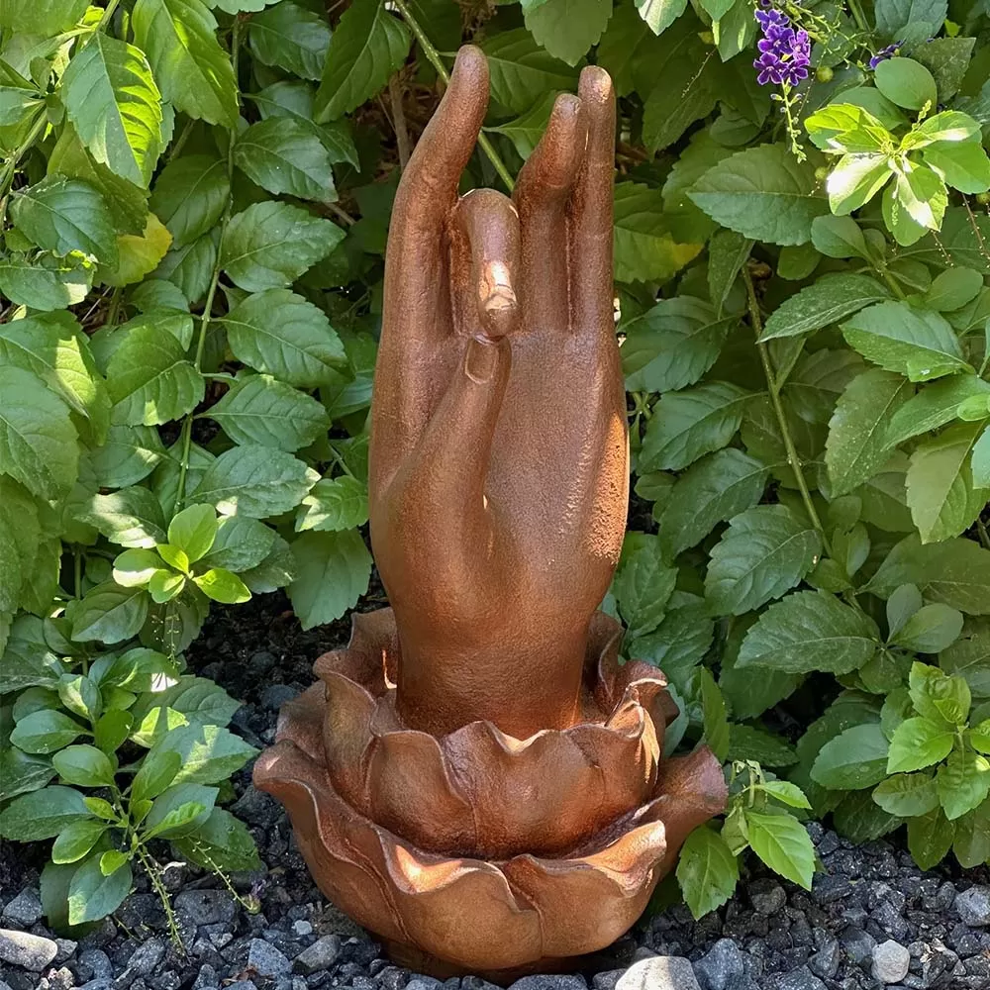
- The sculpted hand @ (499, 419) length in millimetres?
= 284
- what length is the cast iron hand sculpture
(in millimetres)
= 393
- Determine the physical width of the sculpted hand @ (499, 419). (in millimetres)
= 107
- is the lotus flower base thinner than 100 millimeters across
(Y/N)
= N
